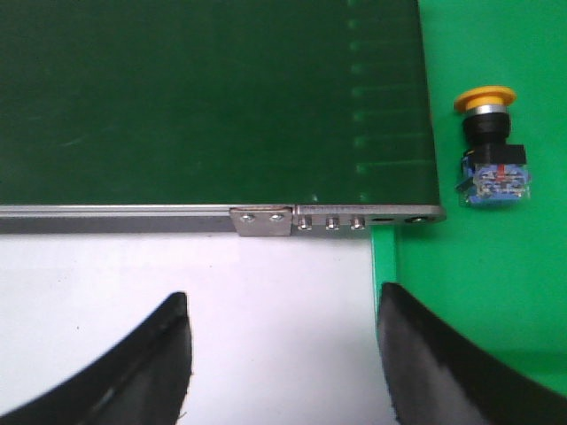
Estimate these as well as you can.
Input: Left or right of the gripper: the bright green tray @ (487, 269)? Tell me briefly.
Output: The lateral correction needed for the bright green tray @ (487, 269) is to the right.
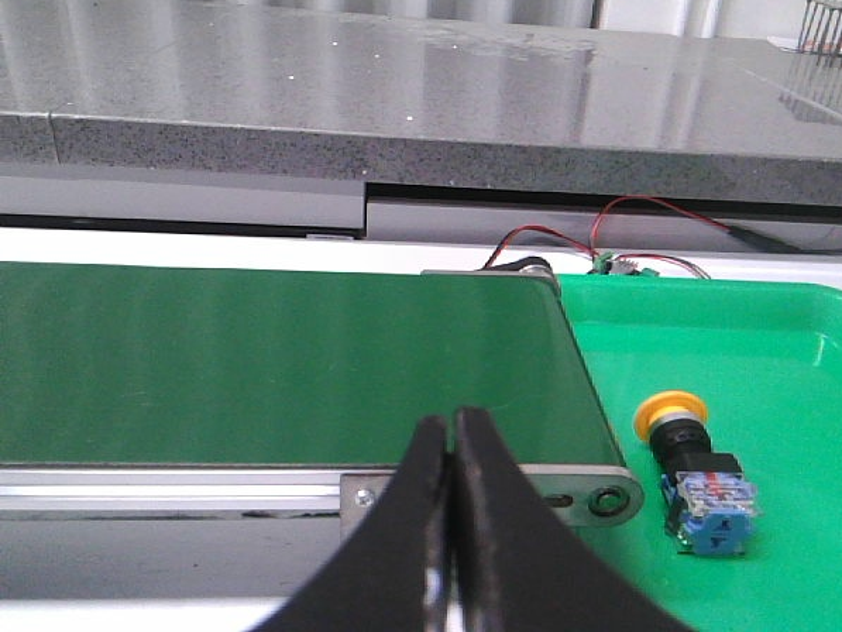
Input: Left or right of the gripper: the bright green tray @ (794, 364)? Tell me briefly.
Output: The lateral correction needed for the bright green tray @ (794, 364) is to the right.
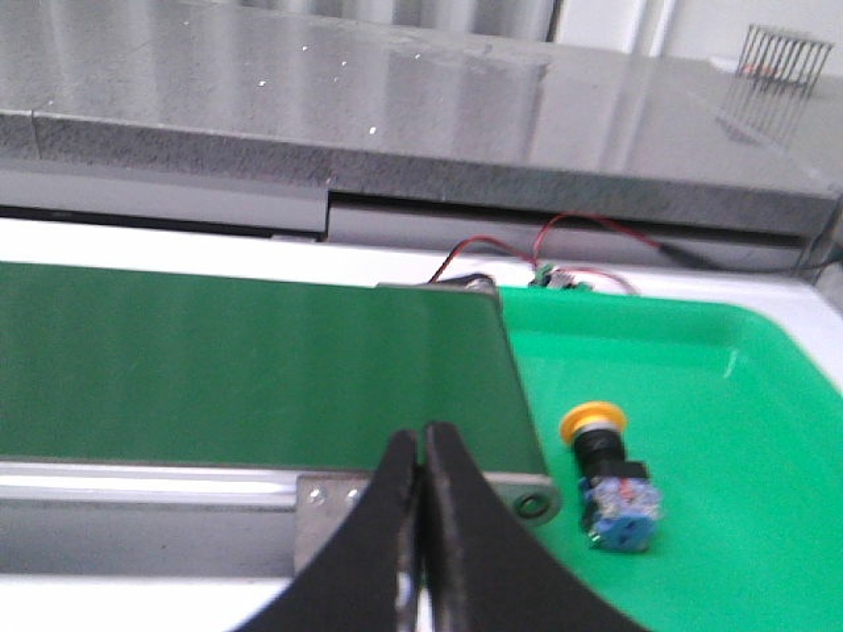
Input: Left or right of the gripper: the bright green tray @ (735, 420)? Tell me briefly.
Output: The lateral correction needed for the bright green tray @ (735, 420) is to the right.
